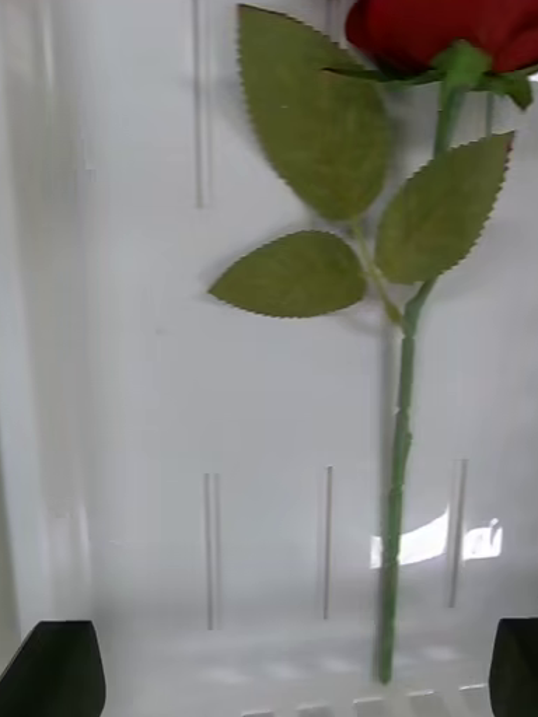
> Looking at this photo, is the point at (x=460, y=63) or the point at (x=126, y=142) farther from where the picture was taken?
the point at (x=126, y=142)
> Where along the depth axis is the point at (x=128, y=69), counting from the camera?
about 7.5 inches
> For this image, determine the depth of the point at (x=343, y=156).
about 7.4 inches
> Measure the point at (x=343, y=156) to the point at (x=289, y=108), straight line.
about 1.0 inches
> Camera-to-point at (x=150, y=619) range?
about 9.1 inches
> How far is the point at (x=150, y=619) located from the point at (x=126, y=142)?
about 7.5 inches
> For the log: distance between the point at (x=128, y=69) and the point at (x=460, y=63)?
about 4.3 inches
